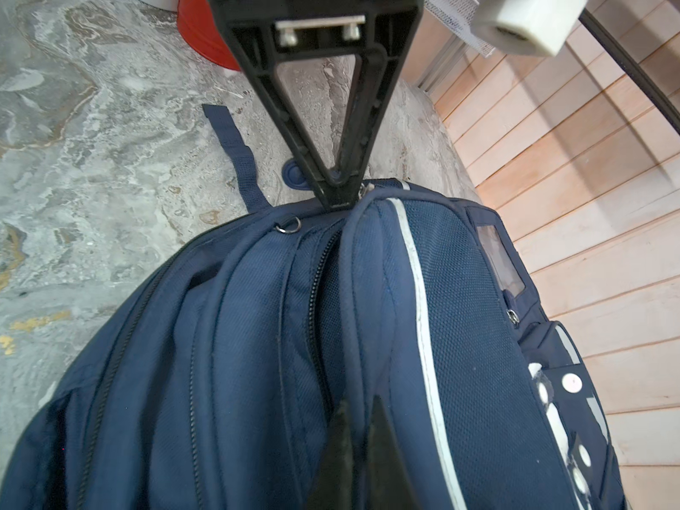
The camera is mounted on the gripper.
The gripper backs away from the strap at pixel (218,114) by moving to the right.
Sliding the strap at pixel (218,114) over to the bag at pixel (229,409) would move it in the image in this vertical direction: down.
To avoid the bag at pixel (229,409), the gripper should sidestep right.
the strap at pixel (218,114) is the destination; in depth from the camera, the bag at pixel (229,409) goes farther
